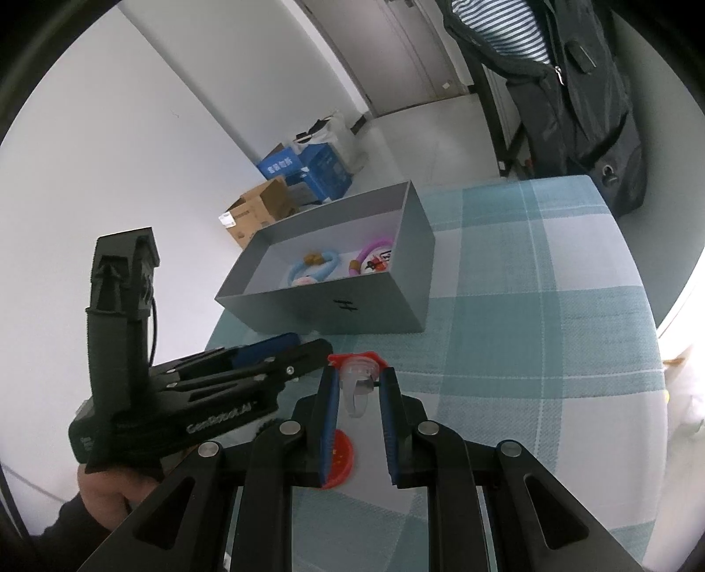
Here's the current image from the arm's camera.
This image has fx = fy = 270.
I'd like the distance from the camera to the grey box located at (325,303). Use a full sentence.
From where the picture was taken, the grey box located at (325,303) is about 180 mm away.

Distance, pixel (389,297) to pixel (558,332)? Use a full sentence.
A straight line from pixel (389,297) to pixel (558,332) would be 107 mm long.

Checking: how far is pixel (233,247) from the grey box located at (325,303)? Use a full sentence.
Pixel (233,247) and the grey box located at (325,303) are 1065 mm apart.

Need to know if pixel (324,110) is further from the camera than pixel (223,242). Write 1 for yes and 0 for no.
1

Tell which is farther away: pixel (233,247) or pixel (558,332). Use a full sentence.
Checking pixel (233,247) against pixel (558,332), the farther from the camera turns out to be pixel (233,247).

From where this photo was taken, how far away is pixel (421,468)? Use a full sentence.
The camera sees pixel (421,468) at a depth of 64 mm.

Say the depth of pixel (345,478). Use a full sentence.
Along the camera's viewing axis, pixel (345,478) is 141 mm out.

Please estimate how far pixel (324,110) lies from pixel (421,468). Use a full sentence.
The segment joining pixel (324,110) and pixel (421,468) has a length of 2115 mm.

